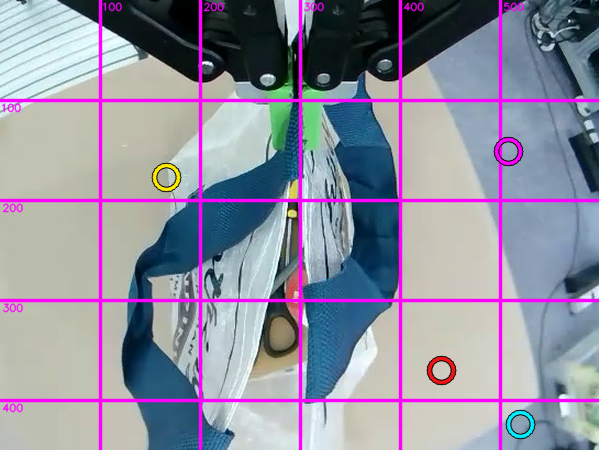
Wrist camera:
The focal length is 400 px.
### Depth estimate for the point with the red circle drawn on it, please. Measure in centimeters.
43.2 centimeters

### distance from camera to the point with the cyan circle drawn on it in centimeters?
122.7 centimeters

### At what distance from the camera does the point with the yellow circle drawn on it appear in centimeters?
43.6 centimeters

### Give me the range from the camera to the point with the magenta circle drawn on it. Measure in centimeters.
146.9 centimeters

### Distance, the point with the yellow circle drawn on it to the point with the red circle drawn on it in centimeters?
39.2 centimeters

